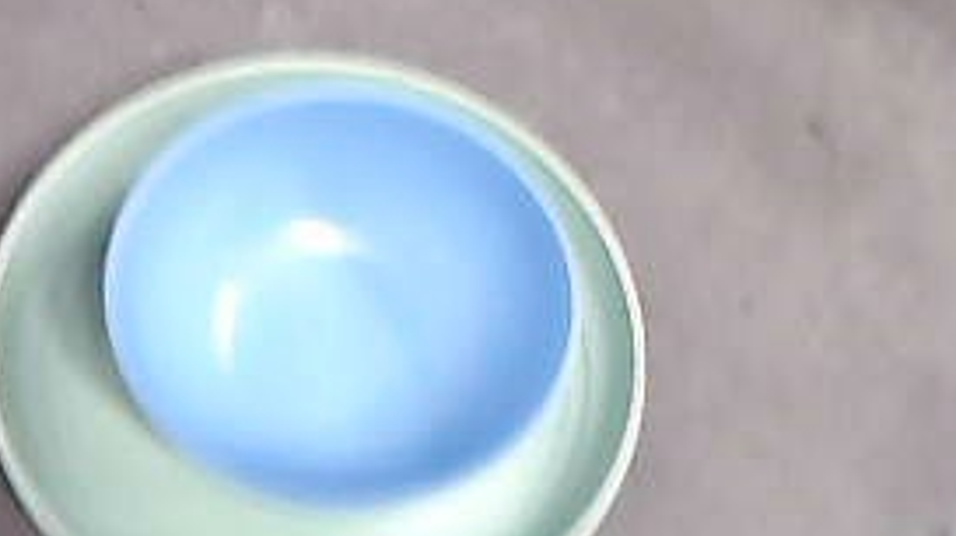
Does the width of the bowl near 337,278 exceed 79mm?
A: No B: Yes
B
